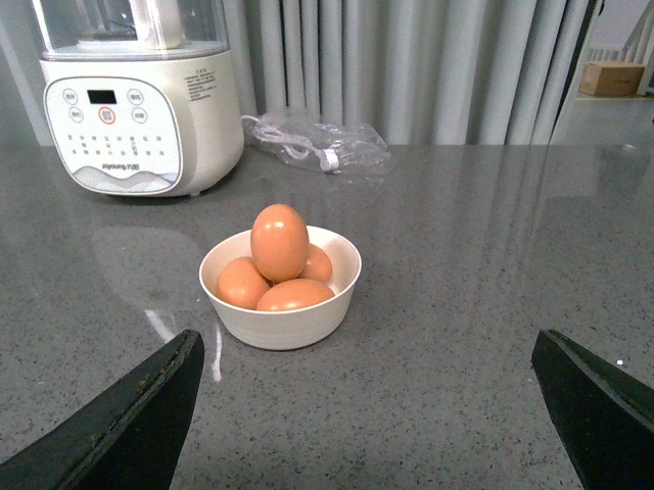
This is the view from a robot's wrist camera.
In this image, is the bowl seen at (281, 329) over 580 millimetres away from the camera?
no

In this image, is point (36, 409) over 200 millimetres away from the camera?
yes

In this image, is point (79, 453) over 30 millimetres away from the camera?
yes

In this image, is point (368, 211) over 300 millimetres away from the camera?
yes

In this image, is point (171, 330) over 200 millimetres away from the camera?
yes

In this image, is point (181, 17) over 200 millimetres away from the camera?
yes

